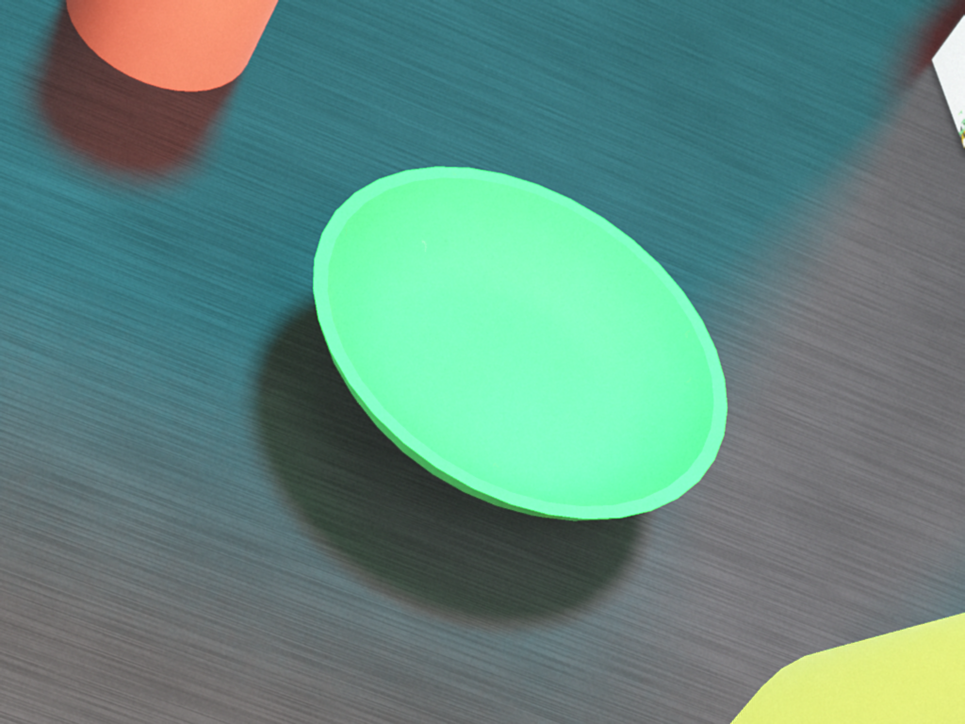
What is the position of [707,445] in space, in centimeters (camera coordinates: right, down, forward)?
(4.6, 1.7, 56.1)

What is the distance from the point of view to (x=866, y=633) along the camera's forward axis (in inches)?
22.53

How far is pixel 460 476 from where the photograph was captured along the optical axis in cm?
52.6

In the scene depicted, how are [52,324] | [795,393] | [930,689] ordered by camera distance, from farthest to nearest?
[795,393] → [52,324] → [930,689]

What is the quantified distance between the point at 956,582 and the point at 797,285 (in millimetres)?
85

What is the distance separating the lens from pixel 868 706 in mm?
344

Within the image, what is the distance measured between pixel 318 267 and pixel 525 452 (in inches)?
2.27

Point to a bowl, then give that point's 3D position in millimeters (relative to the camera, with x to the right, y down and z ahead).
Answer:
[518, 345], at (8, -4, 579)

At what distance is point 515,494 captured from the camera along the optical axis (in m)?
0.529

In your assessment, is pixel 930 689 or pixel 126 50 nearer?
pixel 930 689

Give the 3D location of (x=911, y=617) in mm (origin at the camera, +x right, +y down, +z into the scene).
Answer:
(92, 55, 581)

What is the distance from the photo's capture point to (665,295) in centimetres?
58.8

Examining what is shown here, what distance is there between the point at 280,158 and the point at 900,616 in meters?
0.166

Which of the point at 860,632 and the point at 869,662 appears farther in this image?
the point at 860,632

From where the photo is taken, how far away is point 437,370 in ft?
1.851

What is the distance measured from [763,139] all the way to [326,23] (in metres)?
0.115

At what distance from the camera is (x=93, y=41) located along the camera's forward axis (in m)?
0.589

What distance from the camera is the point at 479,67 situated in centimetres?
64.2
